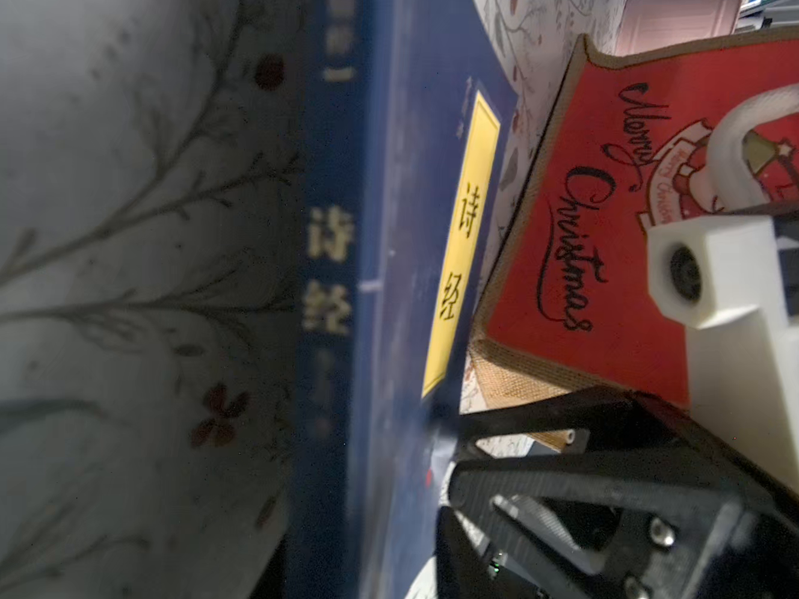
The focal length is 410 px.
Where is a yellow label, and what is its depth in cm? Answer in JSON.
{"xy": [467, 219], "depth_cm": 13.0}
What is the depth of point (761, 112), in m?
0.192
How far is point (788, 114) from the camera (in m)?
0.195
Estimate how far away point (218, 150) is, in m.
0.070
